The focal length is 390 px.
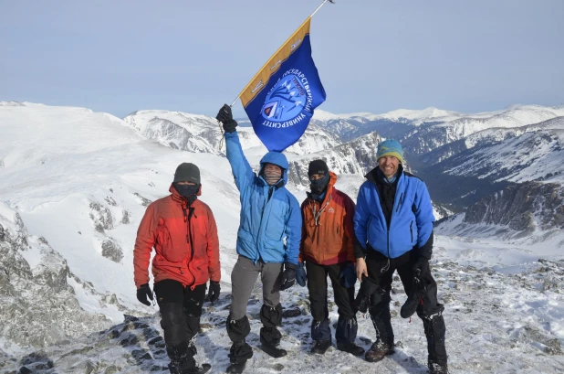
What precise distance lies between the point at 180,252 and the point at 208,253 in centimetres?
59

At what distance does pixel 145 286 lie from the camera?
626cm

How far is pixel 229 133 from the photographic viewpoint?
7.55 metres

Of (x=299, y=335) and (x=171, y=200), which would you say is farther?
(x=299, y=335)

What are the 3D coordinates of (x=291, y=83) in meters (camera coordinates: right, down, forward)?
(0.26, -2.77, 10.38)

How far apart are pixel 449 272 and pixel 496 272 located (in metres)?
3.19

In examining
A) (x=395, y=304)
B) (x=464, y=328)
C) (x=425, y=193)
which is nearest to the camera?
(x=425, y=193)

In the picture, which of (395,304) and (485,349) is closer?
(485,349)

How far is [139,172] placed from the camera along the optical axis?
75500 millimetres

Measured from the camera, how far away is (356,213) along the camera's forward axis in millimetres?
6934

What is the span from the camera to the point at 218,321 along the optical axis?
10.3 meters

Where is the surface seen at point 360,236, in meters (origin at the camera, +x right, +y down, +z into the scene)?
(1.39, 0.88, 6.91)

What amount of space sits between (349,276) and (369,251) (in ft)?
2.00

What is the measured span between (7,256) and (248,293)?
52.1 ft

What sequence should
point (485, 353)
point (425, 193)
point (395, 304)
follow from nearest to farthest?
point (425, 193) < point (485, 353) < point (395, 304)

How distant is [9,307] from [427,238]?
1659 cm

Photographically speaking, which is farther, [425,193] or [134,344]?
[134,344]

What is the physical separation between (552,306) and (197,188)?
10435 mm

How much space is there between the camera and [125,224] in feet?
158

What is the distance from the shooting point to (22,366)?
8.66 m

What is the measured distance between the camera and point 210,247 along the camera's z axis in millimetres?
6746

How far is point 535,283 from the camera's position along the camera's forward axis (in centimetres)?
1471

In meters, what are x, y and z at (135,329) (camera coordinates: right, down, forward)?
(-3.94, 3.82, 10.39)
